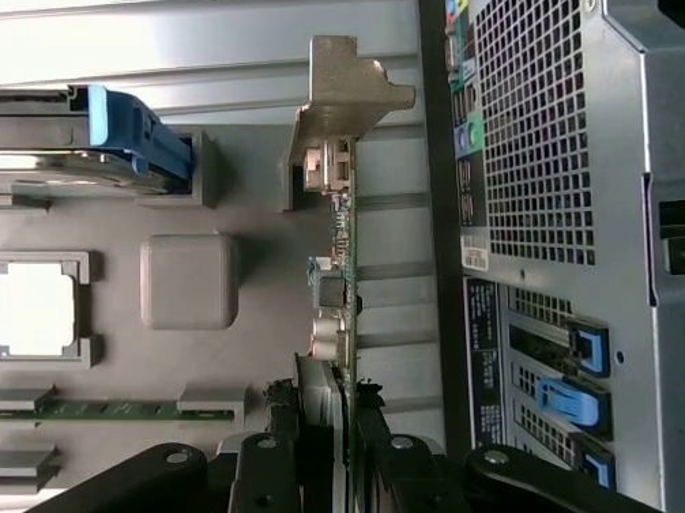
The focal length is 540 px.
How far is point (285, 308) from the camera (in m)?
0.305
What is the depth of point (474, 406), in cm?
29.7
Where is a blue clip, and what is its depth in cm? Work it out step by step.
Location: (557, 398)
Endpoints: (537, 389), (597, 414)
Size in the image = √((597 - 537)² + (414 - 389)²) = 65 px
Physical size ≈ 2.2 cm
Distance = focal length × physical size / size in the image = 540 × 2.2 / 65 = 18.3 cm
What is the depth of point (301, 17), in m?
0.303
